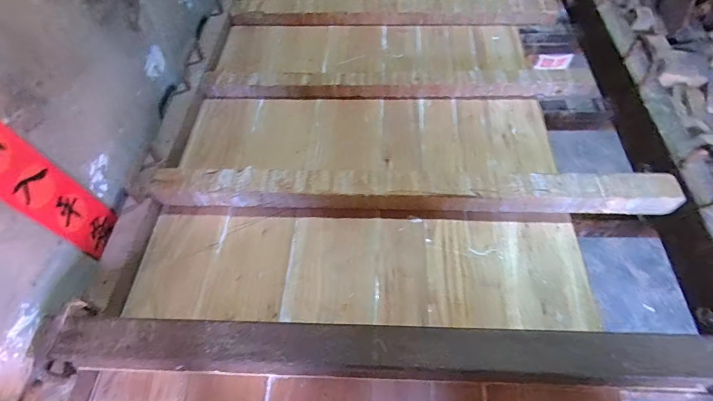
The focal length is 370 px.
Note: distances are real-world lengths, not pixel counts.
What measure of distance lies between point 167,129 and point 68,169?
8.73 inches

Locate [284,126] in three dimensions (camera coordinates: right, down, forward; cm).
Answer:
(-16.9, -17.3, 87.3)

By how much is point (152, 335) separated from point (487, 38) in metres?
1.019

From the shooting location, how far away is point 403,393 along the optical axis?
56.9cm

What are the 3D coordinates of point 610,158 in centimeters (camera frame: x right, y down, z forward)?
(106.4, -17.4, 155.8)

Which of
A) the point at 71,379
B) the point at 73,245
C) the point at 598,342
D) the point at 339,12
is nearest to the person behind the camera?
the point at 598,342

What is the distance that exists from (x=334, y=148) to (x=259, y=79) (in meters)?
0.279

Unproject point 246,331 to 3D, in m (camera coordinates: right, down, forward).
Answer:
(-0.160, 0.191, 0.542)

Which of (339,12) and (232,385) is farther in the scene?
(339,12)

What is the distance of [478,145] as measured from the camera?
0.832 metres

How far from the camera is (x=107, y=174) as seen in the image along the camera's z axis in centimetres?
75.7

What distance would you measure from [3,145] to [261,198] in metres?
0.382

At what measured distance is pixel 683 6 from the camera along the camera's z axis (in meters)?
2.043

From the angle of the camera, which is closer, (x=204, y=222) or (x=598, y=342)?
(x=598, y=342)

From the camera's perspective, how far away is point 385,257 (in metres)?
0.694

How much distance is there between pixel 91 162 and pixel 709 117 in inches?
91.20

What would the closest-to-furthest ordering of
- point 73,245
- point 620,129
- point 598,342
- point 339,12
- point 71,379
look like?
1. point 598,342
2. point 71,379
3. point 73,245
4. point 620,129
5. point 339,12

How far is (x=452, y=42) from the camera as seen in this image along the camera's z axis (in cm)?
101.4

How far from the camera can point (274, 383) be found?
58.5 cm

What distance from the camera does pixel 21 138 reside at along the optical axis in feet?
1.847

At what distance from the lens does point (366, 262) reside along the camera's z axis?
0.693 metres

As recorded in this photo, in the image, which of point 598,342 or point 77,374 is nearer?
point 598,342

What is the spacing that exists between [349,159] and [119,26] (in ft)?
1.823
